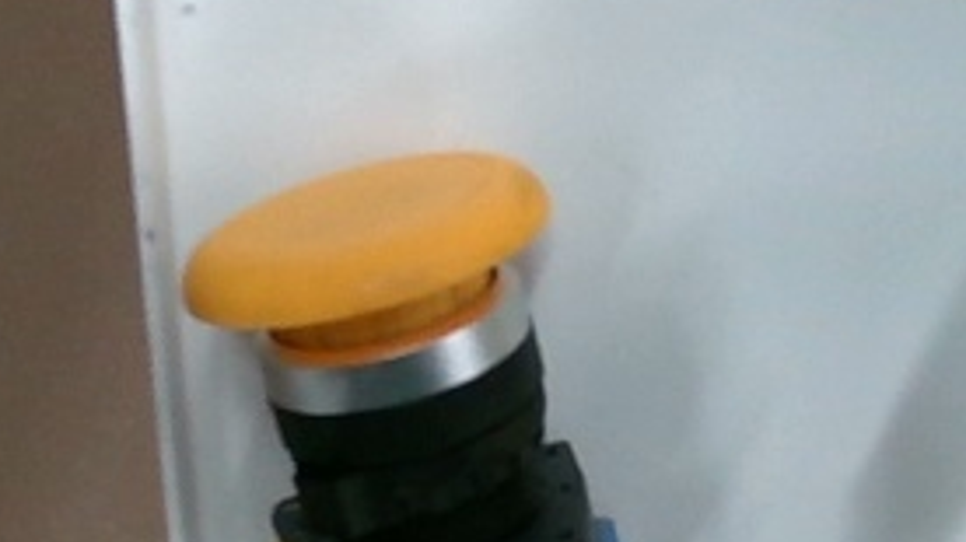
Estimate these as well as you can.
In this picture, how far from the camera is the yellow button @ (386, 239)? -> 20.4 cm.
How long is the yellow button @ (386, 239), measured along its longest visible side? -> close to 5.9 cm
